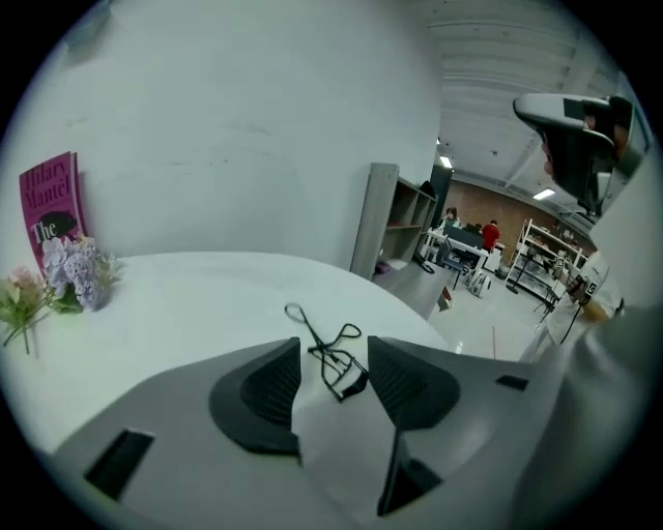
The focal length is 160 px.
Taking depth into account, the surface at (421, 201) and the surface at (211, 190) are 45.9 inches apart.
In this image, the depth of the surface at (415, 294) is roughly 33.1 inches.
The camera's distance to the surface at (355, 256) comes out to 31.2 inches.
Seen from the camera, of the surface at (421, 201) and the surface at (211, 190) the further one is the surface at (421, 201).
The camera is separated from the surface at (348, 203) by 24.4 inches.
The picture puts the surface at (275, 142) at a depth of 13.1 inches.
